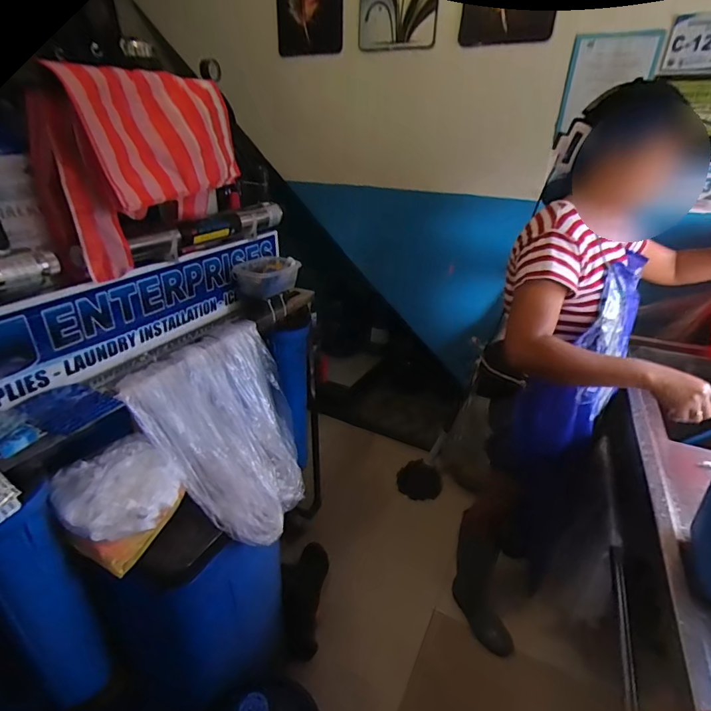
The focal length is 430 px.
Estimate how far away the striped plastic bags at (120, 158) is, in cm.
78.4
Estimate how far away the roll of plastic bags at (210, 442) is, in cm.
88.6
